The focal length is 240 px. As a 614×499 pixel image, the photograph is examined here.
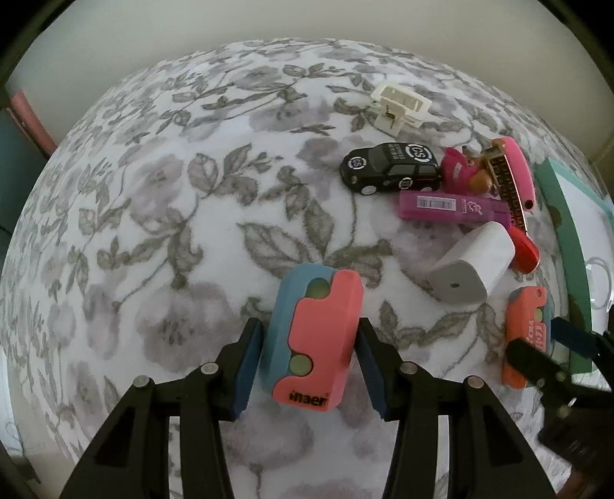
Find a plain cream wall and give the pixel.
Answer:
(307, 19)

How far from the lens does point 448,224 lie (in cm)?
14.3

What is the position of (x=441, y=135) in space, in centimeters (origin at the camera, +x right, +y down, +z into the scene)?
(13.0, -12.4, 17.5)

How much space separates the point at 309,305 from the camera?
0.107 metres

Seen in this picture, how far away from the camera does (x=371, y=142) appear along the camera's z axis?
0.558 feet

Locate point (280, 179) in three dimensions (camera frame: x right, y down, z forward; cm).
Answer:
(-1.8, -6.0, 15.8)

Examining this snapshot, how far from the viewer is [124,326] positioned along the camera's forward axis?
0.126 m

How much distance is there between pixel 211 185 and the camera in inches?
6.28

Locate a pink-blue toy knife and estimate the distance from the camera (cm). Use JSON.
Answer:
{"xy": [313, 341], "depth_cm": 10.1}

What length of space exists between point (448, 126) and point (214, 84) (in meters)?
0.284

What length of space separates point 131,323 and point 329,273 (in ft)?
0.451

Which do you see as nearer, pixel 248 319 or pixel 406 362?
pixel 406 362

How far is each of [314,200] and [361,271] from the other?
56 mm

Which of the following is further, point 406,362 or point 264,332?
point 264,332

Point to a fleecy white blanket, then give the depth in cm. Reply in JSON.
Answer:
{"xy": [161, 214], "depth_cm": 15.4}

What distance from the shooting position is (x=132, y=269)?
0.140 m

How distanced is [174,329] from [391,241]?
5.74 inches

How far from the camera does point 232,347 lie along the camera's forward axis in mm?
92

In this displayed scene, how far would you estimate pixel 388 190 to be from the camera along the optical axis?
0.487 ft

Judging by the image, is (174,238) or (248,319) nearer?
(248,319)
